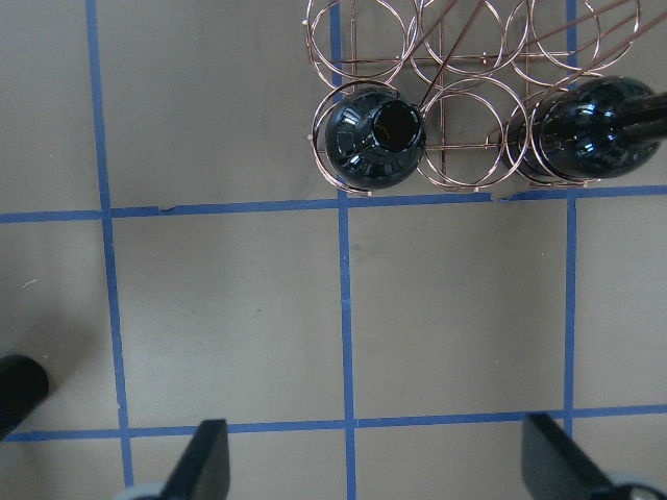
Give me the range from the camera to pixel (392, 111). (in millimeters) Pixel (392, 111) sits about 239 millimeters away.
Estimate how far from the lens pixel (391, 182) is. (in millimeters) About 339 millimeters from the camera.
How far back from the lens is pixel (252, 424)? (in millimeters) 523 millimeters from the camera.
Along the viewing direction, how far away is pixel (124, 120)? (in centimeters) Somewhere near 48.6 centimeters.
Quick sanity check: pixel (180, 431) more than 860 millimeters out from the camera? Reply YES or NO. NO
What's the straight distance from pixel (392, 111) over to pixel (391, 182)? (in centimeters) It's about 10.3 centimeters.
